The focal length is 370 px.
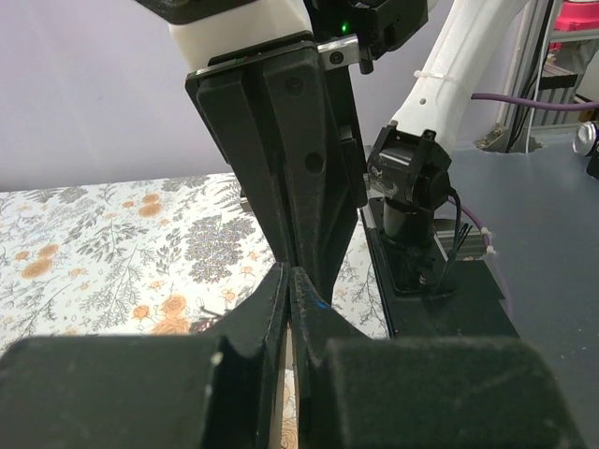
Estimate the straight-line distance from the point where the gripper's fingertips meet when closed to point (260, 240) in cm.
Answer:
37.4

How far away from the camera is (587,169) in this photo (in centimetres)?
57.6

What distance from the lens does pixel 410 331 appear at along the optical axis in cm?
37.7

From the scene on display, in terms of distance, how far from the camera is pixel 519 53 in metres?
0.59

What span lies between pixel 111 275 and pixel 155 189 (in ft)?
0.75

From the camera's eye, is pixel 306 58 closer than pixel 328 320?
No

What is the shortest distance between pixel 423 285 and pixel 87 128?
651mm

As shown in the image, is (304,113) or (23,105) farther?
(23,105)

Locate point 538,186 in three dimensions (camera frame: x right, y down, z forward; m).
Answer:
(0.380, -0.064, 0.560)

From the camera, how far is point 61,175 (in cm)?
74.5

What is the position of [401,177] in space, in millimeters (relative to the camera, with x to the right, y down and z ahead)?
(116, -54, 388)

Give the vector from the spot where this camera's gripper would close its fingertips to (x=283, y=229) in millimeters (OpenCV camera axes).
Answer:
(-3, -17, 17)

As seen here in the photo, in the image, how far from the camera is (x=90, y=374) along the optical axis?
0.103 ft

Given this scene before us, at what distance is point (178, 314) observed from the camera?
423mm

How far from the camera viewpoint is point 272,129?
0.525 ft

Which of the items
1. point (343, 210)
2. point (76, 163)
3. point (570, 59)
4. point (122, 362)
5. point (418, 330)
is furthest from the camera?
point (570, 59)

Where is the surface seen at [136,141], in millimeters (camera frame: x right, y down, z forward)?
(-298, -165, 699)

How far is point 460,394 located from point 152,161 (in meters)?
0.76

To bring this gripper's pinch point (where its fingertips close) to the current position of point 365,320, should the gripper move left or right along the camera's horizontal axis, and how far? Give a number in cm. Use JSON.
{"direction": "right", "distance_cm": 7.9}

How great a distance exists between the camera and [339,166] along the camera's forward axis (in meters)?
0.18

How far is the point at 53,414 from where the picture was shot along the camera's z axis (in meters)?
0.03

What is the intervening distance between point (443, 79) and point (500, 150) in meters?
0.36

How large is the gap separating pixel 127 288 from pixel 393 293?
32.9 centimetres

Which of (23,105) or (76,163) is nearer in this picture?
(23,105)

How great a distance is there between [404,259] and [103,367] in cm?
44.8

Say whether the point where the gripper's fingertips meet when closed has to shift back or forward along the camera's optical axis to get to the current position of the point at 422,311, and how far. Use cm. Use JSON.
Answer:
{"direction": "forward", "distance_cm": 24.4}

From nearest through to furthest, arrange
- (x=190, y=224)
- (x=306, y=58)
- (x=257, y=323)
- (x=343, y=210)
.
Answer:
(x=257, y=323)
(x=306, y=58)
(x=343, y=210)
(x=190, y=224)
